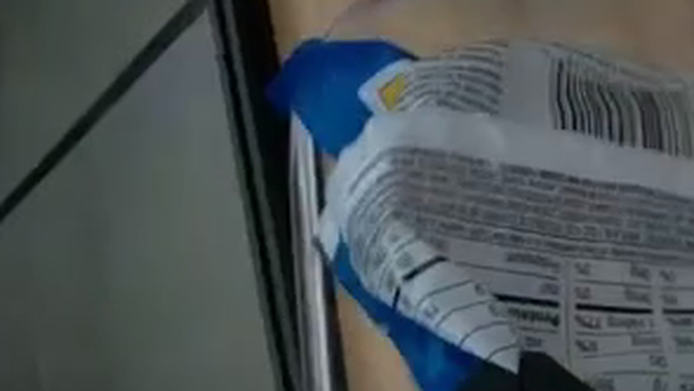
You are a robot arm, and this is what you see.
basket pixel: Not in the image
